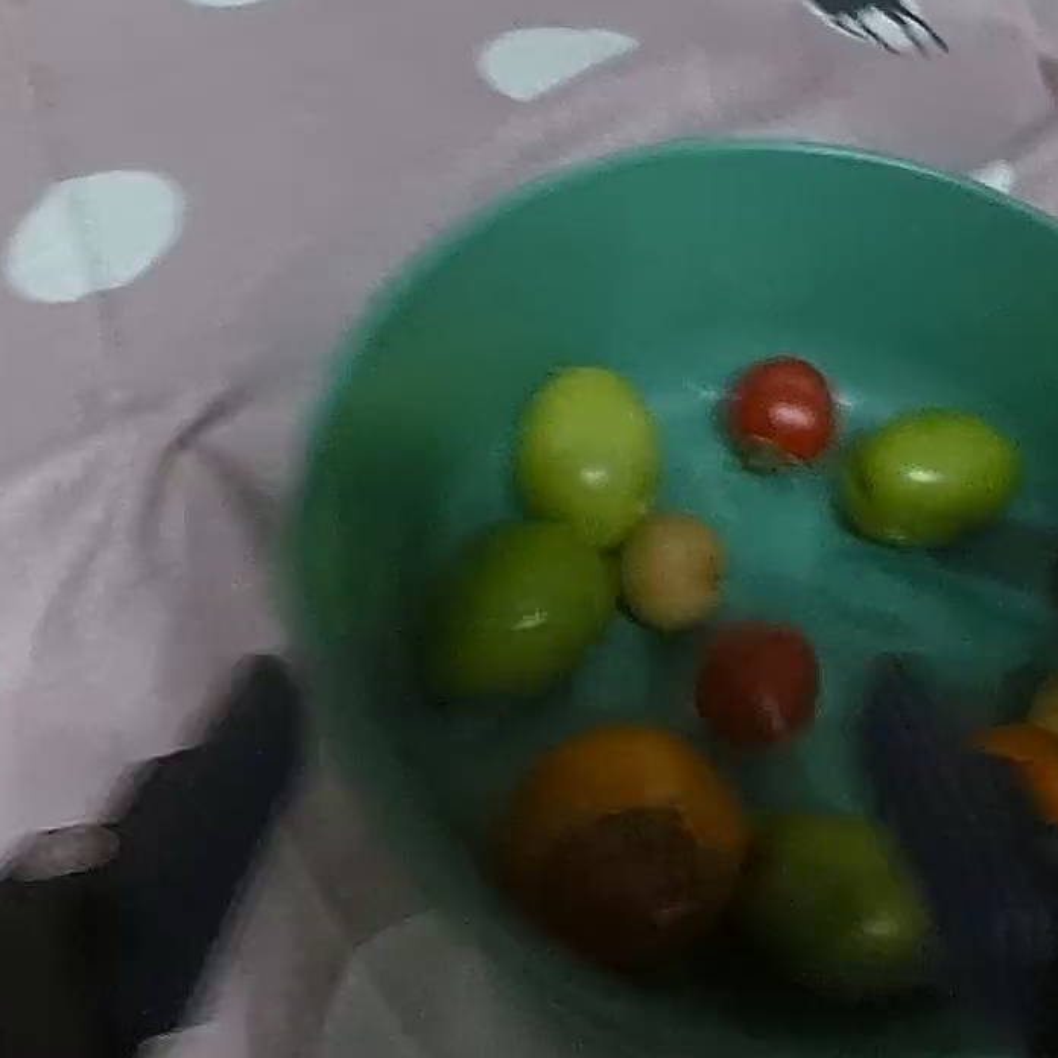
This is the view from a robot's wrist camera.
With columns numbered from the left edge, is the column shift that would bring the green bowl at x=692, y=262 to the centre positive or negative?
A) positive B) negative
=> B
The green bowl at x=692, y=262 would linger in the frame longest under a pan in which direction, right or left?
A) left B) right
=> B
